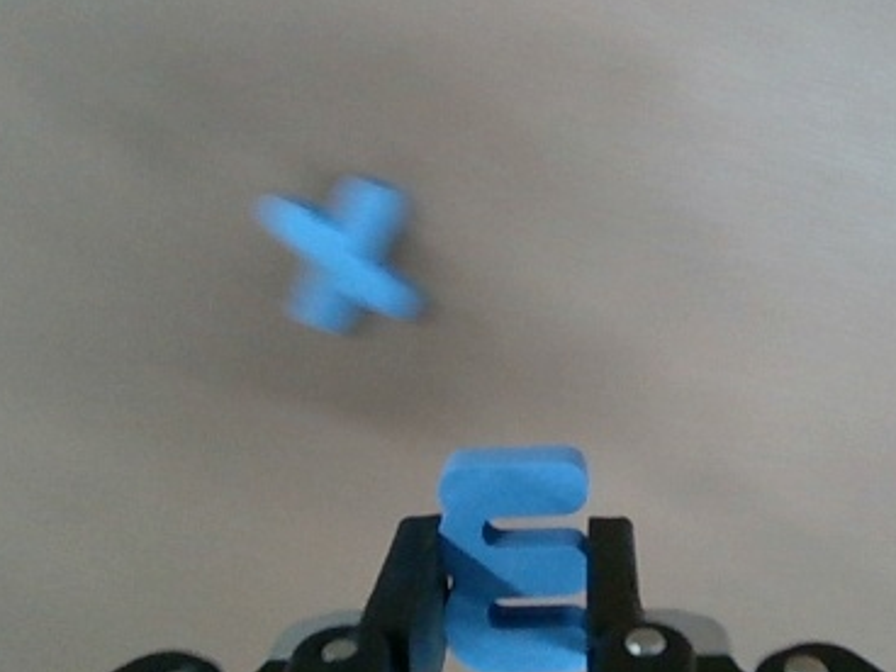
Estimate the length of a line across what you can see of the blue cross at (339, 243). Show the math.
Physical size ≈ 2.8 cm
Opposite edges: (331, 201), (355, 318)
Apparent size = √((355 − 331)² + (318 − 201)²) = 119 px
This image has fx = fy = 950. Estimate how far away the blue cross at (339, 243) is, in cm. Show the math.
Depth = focal length × physical size ÷ apparent size = 950 × 2.8 ÷ 119 = 22.4 cm
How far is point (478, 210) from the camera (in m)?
0.214
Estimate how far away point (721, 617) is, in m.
0.228
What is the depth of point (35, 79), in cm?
21.3
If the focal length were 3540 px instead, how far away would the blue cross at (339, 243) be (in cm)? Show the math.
Depth = focal length × physical size ÷ apparent size = 3540 × 2.8 ÷ 119 = 83.3 cm
